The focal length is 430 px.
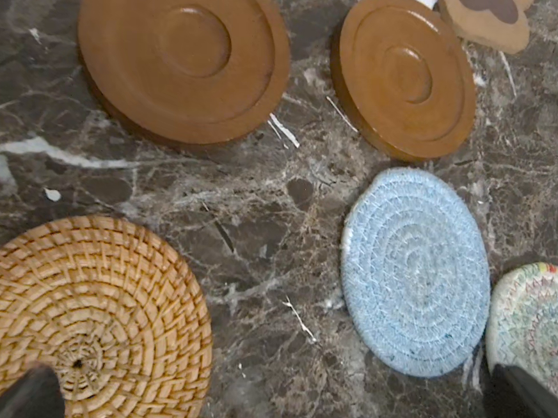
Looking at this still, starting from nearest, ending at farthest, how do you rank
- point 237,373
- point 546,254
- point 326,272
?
point 237,373
point 326,272
point 546,254

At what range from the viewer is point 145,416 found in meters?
0.188

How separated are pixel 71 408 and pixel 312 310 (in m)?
0.113

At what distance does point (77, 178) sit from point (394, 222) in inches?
6.67

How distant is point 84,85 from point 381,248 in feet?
0.569

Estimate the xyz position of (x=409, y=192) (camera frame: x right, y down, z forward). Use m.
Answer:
(0.079, -0.011, 0.262)

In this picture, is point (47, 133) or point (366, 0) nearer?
point (47, 133)

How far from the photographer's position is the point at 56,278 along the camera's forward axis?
18.0cm

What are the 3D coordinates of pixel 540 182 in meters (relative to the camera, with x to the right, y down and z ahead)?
(0.194, -0.020, 0.321)

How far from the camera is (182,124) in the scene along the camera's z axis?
205 mm

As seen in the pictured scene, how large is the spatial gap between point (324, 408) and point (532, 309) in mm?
156

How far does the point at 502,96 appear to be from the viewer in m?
0.322

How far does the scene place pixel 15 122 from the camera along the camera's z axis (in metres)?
0.186

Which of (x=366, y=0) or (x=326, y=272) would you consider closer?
(x=326, y=272)

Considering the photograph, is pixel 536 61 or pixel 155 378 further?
pixel 536 61

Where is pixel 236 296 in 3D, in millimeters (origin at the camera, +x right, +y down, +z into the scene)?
(-20, 38, 215)

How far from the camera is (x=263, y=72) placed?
231 millimetres

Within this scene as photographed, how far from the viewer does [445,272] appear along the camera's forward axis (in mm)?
263

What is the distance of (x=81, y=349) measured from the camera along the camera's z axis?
18.2cm

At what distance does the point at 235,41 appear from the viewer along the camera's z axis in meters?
0.227

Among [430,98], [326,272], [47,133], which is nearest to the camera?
[47,133]

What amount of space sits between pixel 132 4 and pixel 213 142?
78 mm

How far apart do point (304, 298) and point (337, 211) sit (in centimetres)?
4.9
